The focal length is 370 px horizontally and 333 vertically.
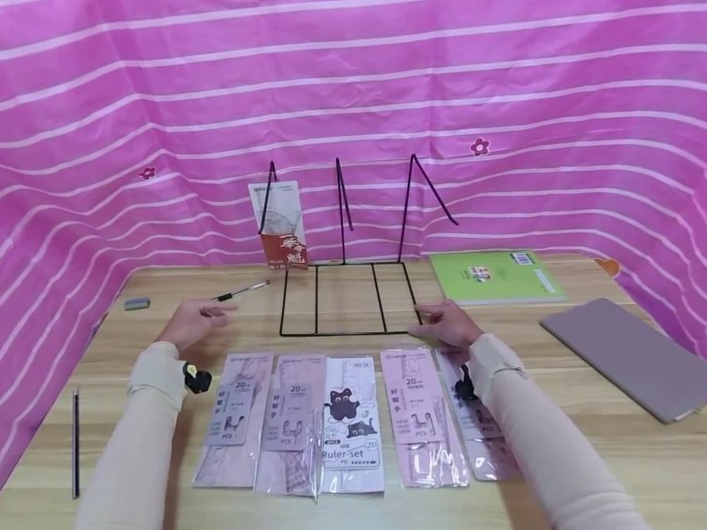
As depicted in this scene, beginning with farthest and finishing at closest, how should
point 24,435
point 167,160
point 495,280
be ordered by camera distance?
point 495,280, point 167,160, point 24,435

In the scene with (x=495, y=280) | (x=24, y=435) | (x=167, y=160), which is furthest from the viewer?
(x=495, y=280)

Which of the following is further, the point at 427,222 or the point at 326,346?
the point at 427,222

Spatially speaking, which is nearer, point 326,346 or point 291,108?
point 291,108

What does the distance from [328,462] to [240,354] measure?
23.7 centimetres

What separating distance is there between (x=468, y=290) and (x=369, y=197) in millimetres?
276

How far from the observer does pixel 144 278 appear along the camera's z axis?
766mm

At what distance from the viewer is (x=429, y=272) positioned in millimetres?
807

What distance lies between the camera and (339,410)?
1.801ft

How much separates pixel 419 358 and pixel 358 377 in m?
0.11

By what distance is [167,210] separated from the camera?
668mm

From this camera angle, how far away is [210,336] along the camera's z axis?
2.156 feet

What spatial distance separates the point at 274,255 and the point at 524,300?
0.47 metres

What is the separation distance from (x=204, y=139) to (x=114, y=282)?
1.307ft

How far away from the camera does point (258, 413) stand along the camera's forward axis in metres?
0.54

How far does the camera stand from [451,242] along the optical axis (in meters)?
0.82

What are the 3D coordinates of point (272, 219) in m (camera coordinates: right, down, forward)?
(-0.143, -0.089, 0.648)

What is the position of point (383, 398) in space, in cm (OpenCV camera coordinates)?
(4.2, 22.0, 57.2)

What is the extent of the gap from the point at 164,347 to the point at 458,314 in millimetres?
435

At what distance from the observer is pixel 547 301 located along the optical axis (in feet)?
2.43

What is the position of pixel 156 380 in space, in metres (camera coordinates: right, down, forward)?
(-0.240, 0.156, 0.435)

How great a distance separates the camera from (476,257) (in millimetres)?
833

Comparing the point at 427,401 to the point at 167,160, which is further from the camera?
the point at 167,160
